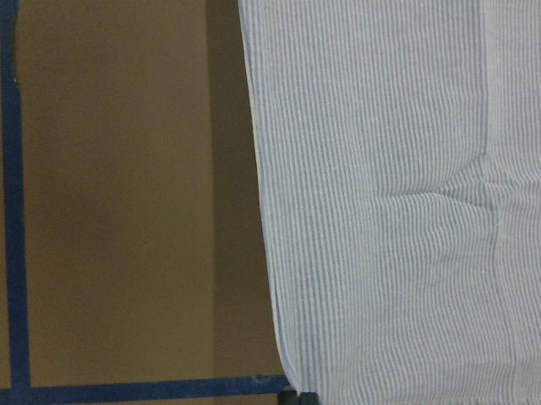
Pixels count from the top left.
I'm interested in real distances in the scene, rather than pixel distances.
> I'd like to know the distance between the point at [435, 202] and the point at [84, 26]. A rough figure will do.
About 211 millimetres.
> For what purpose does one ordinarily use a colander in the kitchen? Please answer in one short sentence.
A colander is ordinarily used to drain water from foods such as pasta or washed vegetables.
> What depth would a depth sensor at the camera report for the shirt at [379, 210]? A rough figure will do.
About 213 millimetres.
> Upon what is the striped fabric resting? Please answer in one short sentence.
The striped fabric is resting on a brown surface marked with dark blue lines.
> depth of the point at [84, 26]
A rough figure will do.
About 205 millimetres.
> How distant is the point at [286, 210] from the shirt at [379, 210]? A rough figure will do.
About 55 millimetres.
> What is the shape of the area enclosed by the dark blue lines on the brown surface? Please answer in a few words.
Rectangular, with straight edges.
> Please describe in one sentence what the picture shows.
The picture shows a pale, finely striped piece of fabric with some creases, lying over a brown surface with dark blue lines.
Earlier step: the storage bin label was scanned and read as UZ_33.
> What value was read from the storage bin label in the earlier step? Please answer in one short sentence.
The storage bin label was read as UZ_33.
